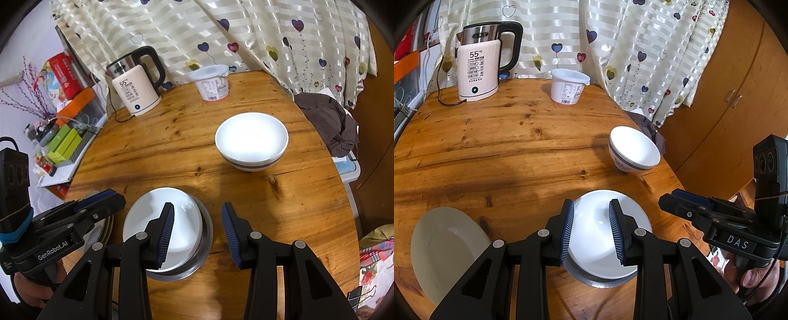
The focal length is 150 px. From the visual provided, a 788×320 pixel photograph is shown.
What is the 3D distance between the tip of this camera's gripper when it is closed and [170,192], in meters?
0.077

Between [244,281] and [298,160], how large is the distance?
212 millimetres

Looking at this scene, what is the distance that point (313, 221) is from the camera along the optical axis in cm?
15.9

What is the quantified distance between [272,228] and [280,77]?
0.666 m

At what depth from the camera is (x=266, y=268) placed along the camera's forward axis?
0.162 ft

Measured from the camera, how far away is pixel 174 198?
195 millimetres

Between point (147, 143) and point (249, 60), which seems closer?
point (147, 143)

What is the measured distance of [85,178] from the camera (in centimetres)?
41.0

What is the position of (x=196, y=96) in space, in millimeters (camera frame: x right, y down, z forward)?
(-1, -243, 479)

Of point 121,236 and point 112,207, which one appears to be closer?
point 112,207

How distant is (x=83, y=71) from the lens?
22.15 inches

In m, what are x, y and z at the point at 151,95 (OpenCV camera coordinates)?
(-0.169, -0.269, 0.503)

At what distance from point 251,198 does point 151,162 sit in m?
0.233

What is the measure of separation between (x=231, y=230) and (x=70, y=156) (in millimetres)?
768

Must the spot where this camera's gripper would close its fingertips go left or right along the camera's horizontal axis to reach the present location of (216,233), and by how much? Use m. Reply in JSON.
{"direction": "right", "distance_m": 0.028}

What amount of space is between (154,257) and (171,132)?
351 millimetres

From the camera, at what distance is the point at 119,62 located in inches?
14.80

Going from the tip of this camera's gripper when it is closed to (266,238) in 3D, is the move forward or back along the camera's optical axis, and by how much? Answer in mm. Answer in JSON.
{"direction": "back", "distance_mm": 59}

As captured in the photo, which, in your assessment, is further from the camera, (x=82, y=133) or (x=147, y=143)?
(x=82, y=133)

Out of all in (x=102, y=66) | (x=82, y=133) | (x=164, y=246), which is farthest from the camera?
(x=82, y=133)

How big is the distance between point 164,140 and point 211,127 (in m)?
0.120

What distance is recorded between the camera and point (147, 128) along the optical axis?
44.5cm

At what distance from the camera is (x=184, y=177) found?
28.3 centimetres

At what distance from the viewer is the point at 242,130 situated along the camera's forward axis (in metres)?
0.249

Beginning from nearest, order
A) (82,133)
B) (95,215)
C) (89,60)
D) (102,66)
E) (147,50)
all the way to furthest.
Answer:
(95,215) → (147,50) → (89,60) → (102,66) → (82,133)

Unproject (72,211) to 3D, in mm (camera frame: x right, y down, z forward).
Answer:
(-151, 54, 133)

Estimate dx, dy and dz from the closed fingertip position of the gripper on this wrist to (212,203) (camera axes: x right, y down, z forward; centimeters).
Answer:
(2.4, 2.0, 10.5)
